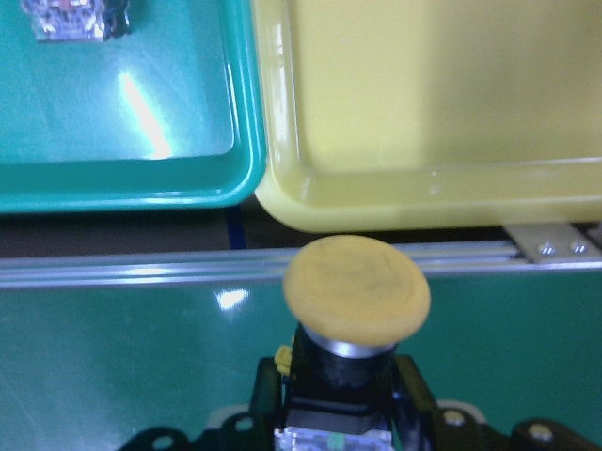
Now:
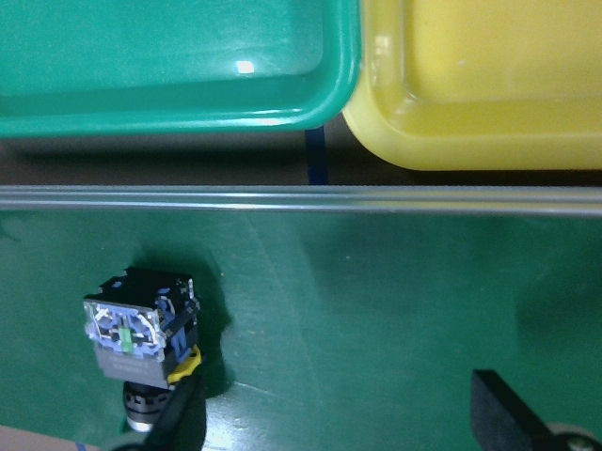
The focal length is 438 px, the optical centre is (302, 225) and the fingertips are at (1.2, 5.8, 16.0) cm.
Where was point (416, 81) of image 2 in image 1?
[309, 163]
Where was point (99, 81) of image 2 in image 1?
[23, 158]
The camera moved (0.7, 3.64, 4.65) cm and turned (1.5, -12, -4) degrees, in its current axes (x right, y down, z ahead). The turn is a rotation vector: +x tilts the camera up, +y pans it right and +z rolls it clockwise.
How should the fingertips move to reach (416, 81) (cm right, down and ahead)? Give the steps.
Match in image 1: (309, 163)
Lens distortion: small
With the camera's turn undone = (309, 163) rotated by (-1.5, 12, 4) degrees = (406, 177)
Shift in y = 177 - 81 = 96 px
Pixels from centre = 177 - 225 = -48 px
Depth = (focal length * move down - pixels from centre * move ahead) / shift = (438 * 3.64 - (-48) * 4.65) / 96 = (1594.32 - (-223.2)) / 96 = 1817.52 / 96 = 18.9 cm
Right of the camera = (x - centre x) * depth / focal length = (416 - 302) * 18.9 / 438 = 4.9 cm
Down from the camera = (y - centre y) * depth / focal length = (81 - 225) * 18.9 / 438 = -6.2 cm
From the fingertips = (right, down, depth) - fingertips = (4.9, -6.2, 18.9) - (1.2, 5.8, 16.0) = (3.7, -12.0, 2.9) cm
Would closing now pinch that exact spot? no
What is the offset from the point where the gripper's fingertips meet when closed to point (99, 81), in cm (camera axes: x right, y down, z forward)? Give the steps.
Match in image 1: (23, 158)
Lens distortion: small
With the camera's turn undone = (23, 158) rotated by (-1.5, 12, 4) degrees = (143, 161)
Shift in y = 161 - 81 = 80 px
Pixels from centre = 161 - 225 = -64 px
Depth = (focal length * move down - pixels from centre * move ahead) / shift = (438 * 3.64 - (-64) * 4.65) / 80 = (1594.32 - (-297.6)) / 80 = 1891.92 / 80 = 23.6 cm
Right of the camera = (x - centre x) * depth / focal length = (99 - 302) * 23.6 / 438 = -10.9 cm
Down from the camera = (y - centre y) * depth / focal length = (81 - 225) * 23.6 / 438 = -7.8 cm
From the fingertips = (right, down, depth) - fingertips = (-10.9, -7.8, 23.6) - (1.2, 5.8, 16.0) = (-12.1, -13.6, 7.6) cm
Would closing now pinch that exact spot? no
